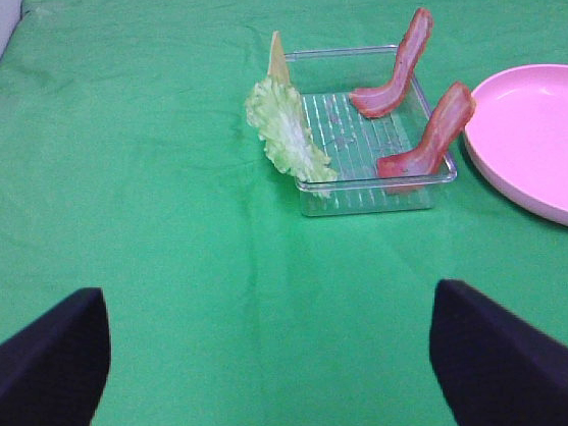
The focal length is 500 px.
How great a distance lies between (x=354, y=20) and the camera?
0.653 m

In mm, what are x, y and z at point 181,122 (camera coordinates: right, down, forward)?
(-110, -96, 529)

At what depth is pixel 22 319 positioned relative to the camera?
38.9cm

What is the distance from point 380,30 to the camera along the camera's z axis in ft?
2.096

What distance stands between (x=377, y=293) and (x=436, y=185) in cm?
11.2

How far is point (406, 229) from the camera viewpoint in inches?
17.45

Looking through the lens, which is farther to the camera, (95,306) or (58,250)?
(58,250)

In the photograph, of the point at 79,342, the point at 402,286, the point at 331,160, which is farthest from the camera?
the point at 331,160

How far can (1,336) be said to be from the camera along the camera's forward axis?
380 millimetres

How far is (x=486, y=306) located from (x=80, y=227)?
1.323ft

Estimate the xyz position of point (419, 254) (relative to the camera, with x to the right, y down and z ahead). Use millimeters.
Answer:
(113, 34, 428)

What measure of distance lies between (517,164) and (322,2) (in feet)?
1.164

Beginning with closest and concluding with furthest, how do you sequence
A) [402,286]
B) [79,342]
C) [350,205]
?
[79,342] < [402,286] < [350,205]

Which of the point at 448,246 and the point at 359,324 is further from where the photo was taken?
the point at 448,246

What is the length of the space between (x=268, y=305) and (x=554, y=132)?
1.113 feet

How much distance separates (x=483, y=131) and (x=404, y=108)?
0.269 ft

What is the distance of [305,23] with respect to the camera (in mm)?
649

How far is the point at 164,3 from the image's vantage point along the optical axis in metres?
0.680

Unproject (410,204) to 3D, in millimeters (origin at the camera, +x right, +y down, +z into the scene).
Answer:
(112, -8, 451)

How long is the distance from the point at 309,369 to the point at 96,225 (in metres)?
0.224

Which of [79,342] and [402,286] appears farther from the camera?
[402,286]

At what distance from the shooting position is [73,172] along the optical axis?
482 mm

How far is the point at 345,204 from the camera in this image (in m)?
0.447
